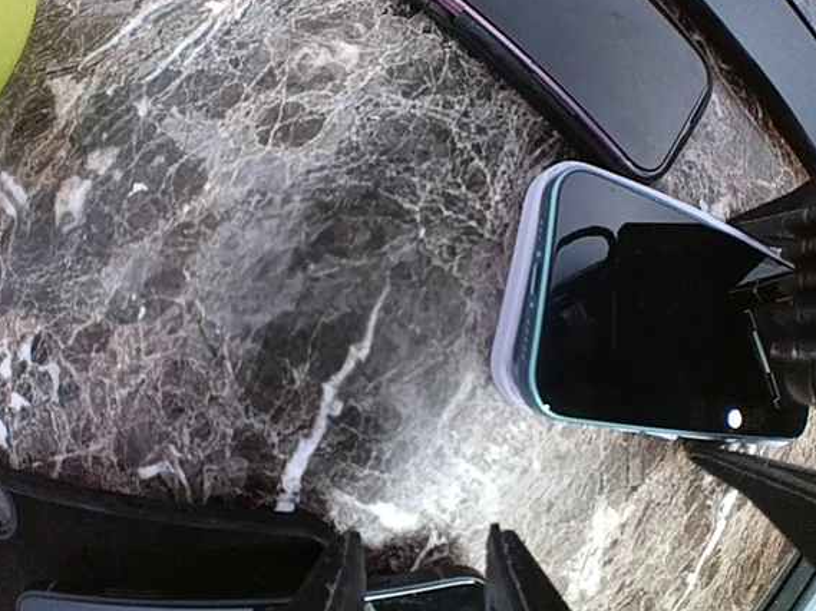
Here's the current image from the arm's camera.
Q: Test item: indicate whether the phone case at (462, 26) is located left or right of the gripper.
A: right
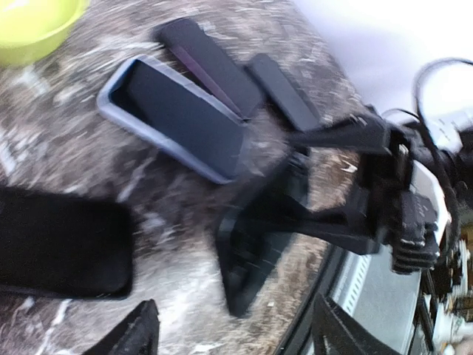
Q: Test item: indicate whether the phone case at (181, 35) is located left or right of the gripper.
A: left
